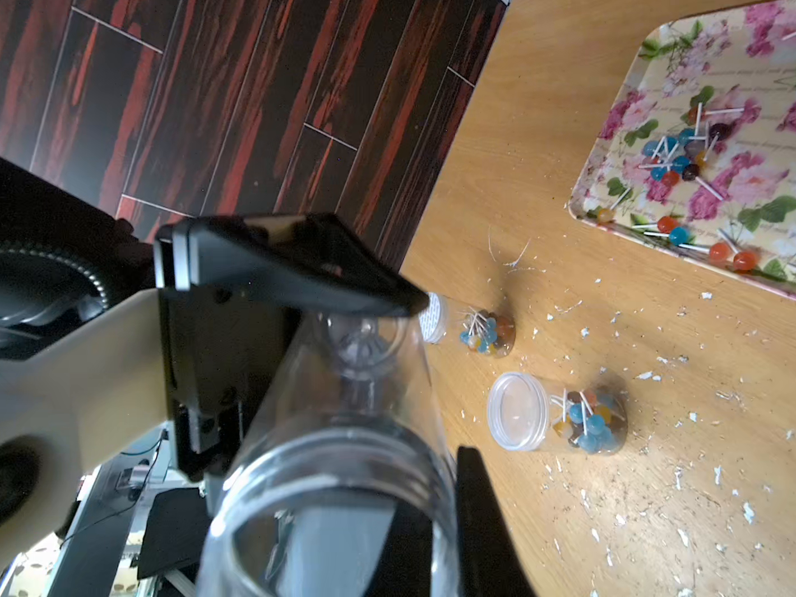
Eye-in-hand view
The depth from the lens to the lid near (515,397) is 30 centimeters.
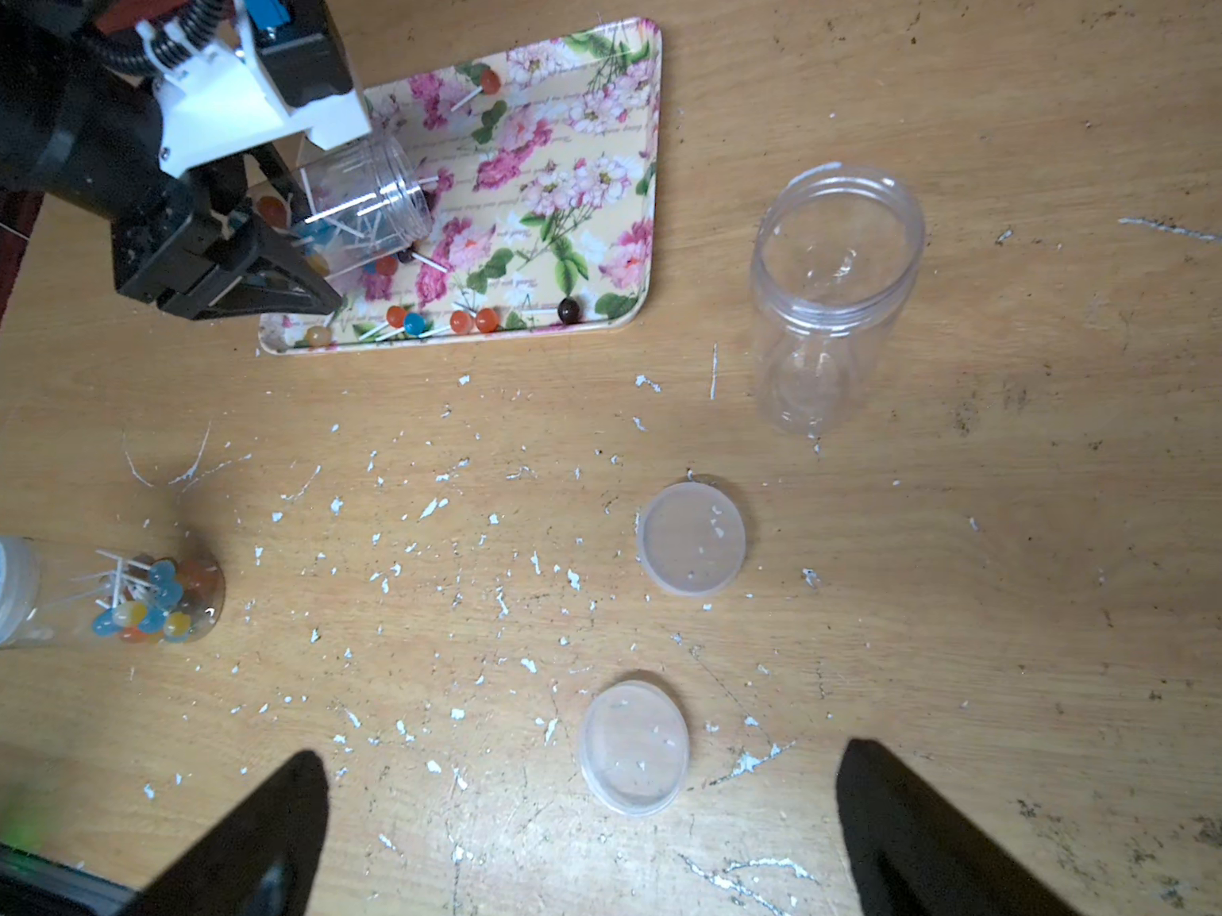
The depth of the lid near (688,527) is 28 centimeters.
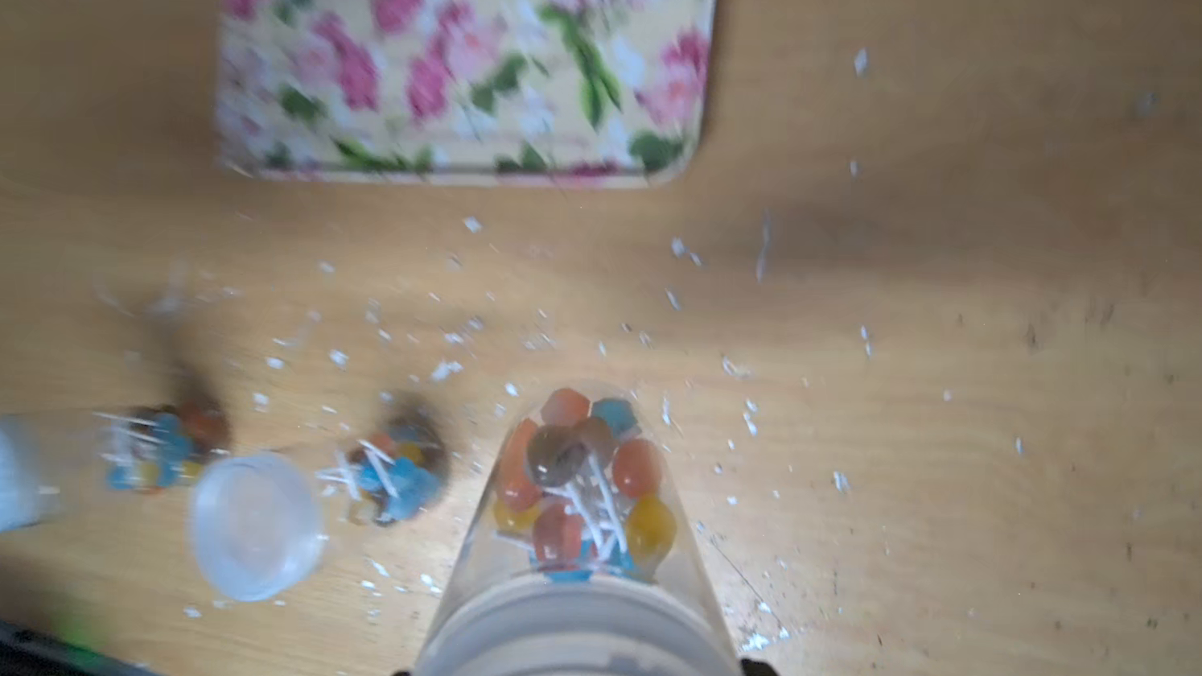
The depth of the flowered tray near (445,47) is 31 centimeters.
